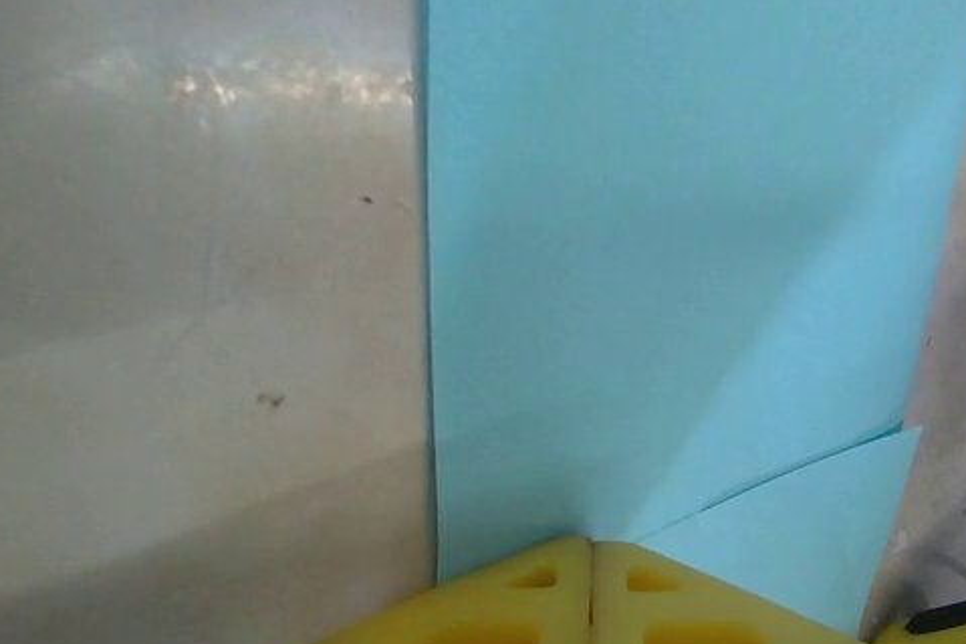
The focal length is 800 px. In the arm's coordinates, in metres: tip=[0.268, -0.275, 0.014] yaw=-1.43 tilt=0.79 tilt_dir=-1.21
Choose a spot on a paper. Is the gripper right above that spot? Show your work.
Paper: at (698, 164)
Where the gripper would land: (576, 572)
Gap right in the image ≈ 0.019 m
Gap up in the image ≈ 0.047 m
Image right, in the arm's axes = (cos(yaw), sin(yaw)) = (cos(-1.43), sin(-1.43)) = (0.140, -0.990)
Image up, in the arm's axes = (-sin(yaw), cos(yaw)) = (0.990, 0.140)
Move = gap right × image right + gap up × image up = 0.019 × (0.140, -0.990) + 0.047 × (0.990, 0.140) = (0.049, -0.012) m
New position = tip + move = (0.268, -0.275) + (0.049, -0.012) = (0.317, -0.287) m
Length of the move = √(0.049² + (-0.012)²) = 0.050 m
Lined up (within 0.02 m)? 0.050 ≥ 0.02, so no
